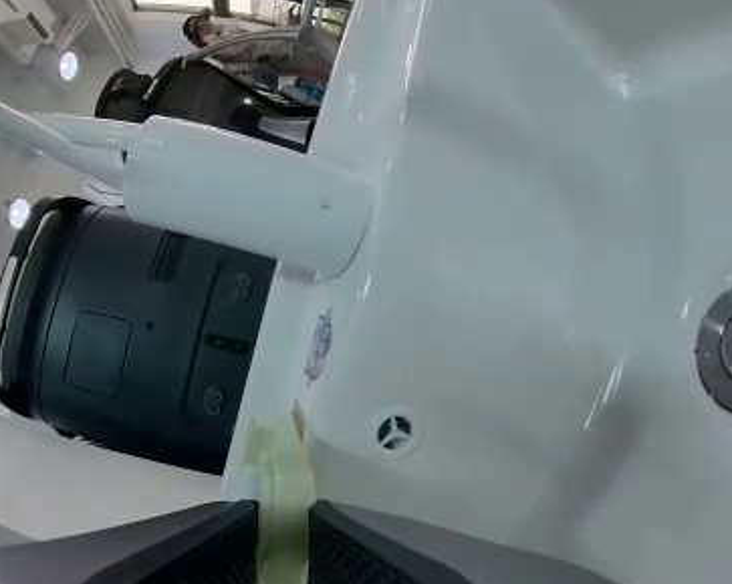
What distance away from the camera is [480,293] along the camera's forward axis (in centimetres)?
13.6

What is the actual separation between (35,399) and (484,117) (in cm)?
75.9

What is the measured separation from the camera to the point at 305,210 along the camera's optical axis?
0.131 metres

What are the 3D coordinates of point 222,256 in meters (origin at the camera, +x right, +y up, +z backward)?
(-0.269, 0.077, -0.551)

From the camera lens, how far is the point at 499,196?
140 millimetres

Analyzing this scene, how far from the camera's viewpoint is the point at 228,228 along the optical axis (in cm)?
12.7

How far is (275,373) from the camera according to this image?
188 mm

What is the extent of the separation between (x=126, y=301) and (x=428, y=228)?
563 mm

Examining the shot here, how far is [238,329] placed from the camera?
20.61 inches

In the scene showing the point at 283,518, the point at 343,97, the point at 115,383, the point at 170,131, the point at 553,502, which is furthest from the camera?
the point at 115,383

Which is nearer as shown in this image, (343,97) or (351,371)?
(351,371)

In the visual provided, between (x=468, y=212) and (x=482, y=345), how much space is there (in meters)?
0.057

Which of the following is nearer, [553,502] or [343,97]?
[553,502]

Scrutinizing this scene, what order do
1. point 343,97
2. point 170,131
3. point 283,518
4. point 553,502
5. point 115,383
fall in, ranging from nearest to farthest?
point 283,518
point 170,131
point 553,502
point 343,97
point 115,383

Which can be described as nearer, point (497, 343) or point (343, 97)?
point (497, 343)

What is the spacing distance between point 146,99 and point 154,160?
968 mm

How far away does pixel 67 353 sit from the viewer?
0.386m

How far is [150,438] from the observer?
1.380ft

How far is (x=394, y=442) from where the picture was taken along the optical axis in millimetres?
126

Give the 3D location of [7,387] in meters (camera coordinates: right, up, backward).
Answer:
(-0.657, -0.141, -0.303)

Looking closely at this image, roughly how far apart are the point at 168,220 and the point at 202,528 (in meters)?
0.126

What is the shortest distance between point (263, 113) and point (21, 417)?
3.403 feet

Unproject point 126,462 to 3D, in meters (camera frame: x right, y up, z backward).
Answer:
(-0.387, -0.270, -0.346)
